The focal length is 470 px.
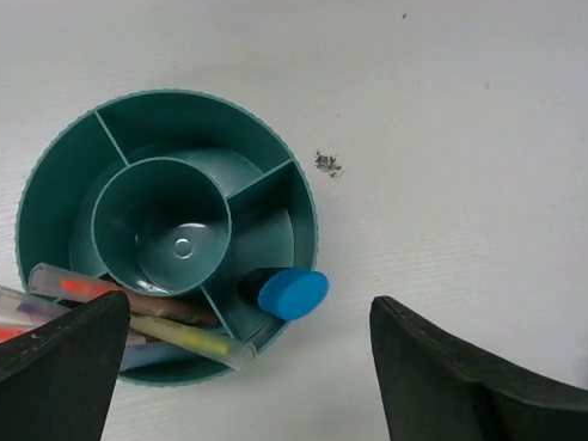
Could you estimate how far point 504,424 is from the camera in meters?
0.07

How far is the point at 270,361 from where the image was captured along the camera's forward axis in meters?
0.31

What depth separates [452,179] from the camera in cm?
35.2

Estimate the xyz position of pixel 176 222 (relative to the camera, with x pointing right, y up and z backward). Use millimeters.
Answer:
(-76, -2, -297)

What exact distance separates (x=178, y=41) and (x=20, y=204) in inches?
7.11

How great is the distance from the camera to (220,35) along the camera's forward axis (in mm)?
347

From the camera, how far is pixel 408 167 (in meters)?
0.35

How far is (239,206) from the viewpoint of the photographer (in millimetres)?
267

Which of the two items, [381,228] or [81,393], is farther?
[381,228]

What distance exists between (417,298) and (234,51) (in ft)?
0.72

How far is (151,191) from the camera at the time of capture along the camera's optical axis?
244 millimetres

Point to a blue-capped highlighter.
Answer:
(294, 294)

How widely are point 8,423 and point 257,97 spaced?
11.59 inches

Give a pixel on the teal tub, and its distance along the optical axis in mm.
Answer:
(179, 128), 282 mm

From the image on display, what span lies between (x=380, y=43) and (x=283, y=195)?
0.16m

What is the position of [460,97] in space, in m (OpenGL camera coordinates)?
(0.124, 0.092, -0.363)

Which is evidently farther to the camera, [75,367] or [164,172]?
[164,172]

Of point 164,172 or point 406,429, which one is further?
point 164,172

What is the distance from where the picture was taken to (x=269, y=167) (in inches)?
11.21
